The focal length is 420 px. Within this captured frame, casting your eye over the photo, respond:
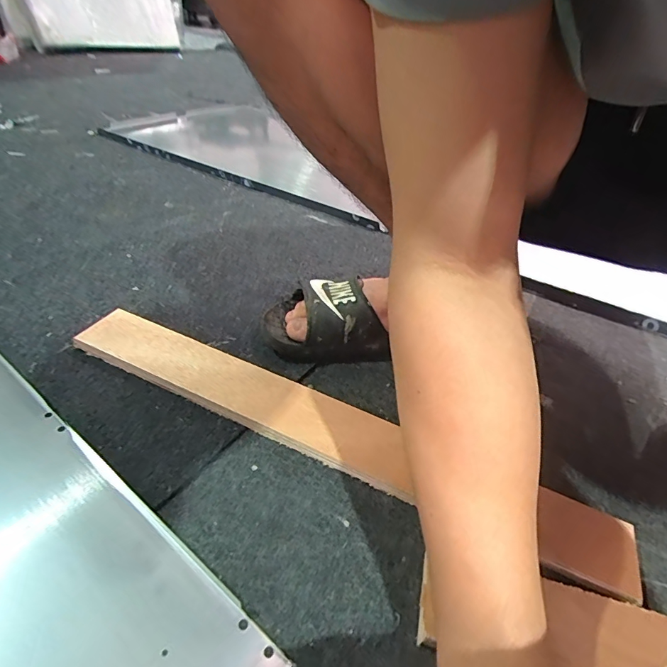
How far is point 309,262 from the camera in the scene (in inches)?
24.80

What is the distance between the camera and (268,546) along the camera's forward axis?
0.314 m

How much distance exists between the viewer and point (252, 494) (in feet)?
1.125

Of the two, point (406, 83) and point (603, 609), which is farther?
point (603, 609)

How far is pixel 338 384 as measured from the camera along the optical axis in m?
0.446

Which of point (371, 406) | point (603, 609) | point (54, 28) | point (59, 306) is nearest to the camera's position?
point (603, 609)

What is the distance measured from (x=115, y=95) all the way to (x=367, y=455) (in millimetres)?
1354

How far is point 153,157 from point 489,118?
2.864ft

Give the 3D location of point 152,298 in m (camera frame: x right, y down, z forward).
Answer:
(-0.222, -0.043, 0.516)

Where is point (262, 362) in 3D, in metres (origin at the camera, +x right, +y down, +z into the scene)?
(-0.077, 0.032, 0.454)

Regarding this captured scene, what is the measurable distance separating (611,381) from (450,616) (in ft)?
1.291

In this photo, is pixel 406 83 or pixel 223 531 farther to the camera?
pixel 223 531

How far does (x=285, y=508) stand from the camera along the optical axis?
338 millimetres

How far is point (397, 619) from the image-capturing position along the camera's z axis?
286mm

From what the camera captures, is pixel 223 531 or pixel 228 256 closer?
pixel 223 531

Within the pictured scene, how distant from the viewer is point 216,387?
0.399m

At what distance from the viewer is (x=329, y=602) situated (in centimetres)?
29.0

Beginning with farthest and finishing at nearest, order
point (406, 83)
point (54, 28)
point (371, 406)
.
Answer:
1. point (54, 28)
2. point (371, 406)
3. point (406, 83)

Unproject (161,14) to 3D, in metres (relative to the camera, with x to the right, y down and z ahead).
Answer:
(-0.722, -1.338, 1.760)

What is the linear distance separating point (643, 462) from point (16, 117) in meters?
1.277

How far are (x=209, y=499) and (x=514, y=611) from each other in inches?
8.91

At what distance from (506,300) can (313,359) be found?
0.813ft

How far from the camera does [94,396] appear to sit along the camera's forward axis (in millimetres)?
392
